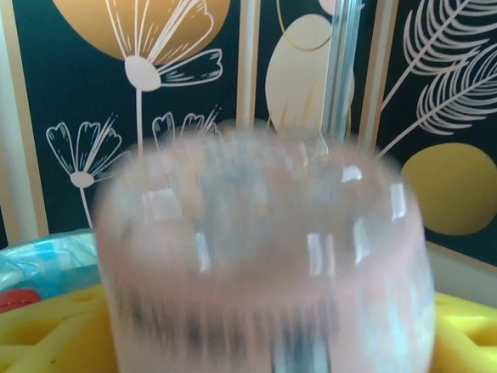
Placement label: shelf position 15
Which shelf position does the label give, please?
Shelf position 15
What is the distance that the fingertips are from the red cap seen at 14,300? Report lengths in metres. Just the number.
0.229
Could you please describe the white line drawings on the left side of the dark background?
Flowers with outlined petals
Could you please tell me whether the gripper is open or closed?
I can't tell, because the gripper's jaws can't be clearly made out in this photo.
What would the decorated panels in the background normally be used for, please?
They are normally used to decorate a room.
